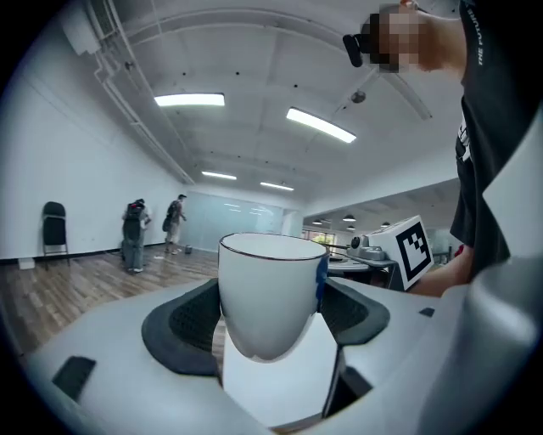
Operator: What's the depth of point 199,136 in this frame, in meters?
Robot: about 3.352 m
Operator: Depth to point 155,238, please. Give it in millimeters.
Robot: about 3425 mm
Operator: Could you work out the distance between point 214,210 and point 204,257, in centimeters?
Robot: about 208.4 cm
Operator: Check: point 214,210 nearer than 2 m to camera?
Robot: no
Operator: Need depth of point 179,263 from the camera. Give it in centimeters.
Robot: about 264.7 cm
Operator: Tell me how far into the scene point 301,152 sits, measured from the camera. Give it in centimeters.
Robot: about 375.2 cm
